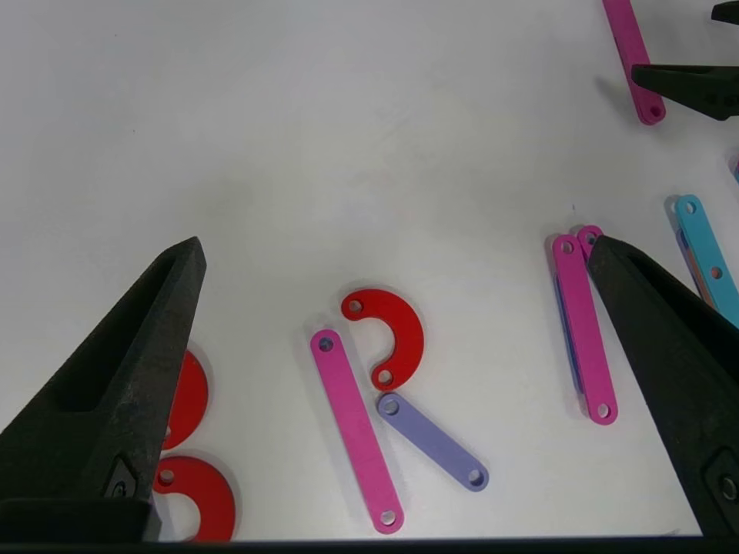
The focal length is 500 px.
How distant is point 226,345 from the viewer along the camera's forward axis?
0.32 m

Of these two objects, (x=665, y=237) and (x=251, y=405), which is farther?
(x=665, y=237)

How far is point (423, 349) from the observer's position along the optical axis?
33.1 centimetres

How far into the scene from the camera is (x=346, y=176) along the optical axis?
0.35 metres

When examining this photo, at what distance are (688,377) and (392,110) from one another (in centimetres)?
30.8

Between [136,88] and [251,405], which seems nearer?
[251,405]

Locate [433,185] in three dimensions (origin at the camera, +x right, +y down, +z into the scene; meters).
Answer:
(0.046, -0.065, 0.355)

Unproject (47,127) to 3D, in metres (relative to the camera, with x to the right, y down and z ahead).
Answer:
(-0.221, -0.103, 0.334)

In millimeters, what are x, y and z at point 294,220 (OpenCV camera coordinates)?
(-51, -39, 339)

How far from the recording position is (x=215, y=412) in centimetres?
31.4

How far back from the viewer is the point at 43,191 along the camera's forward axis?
32.6 centimetres

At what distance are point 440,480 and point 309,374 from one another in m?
0.11

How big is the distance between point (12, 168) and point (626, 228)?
0.43 m

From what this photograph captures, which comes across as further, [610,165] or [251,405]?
[610,165]

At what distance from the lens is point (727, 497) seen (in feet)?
0.27

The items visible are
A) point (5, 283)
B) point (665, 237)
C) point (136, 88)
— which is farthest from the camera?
point (665, 237)

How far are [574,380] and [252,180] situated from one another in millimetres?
261

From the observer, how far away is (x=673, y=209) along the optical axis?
372 mm

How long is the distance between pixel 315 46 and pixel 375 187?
0.12 m

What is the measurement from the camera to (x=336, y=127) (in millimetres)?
354

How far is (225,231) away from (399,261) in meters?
0.12

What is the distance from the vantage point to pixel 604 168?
1.221ft

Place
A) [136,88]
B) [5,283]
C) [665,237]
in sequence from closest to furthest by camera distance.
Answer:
[5,283] → [136,88] → [665,237]
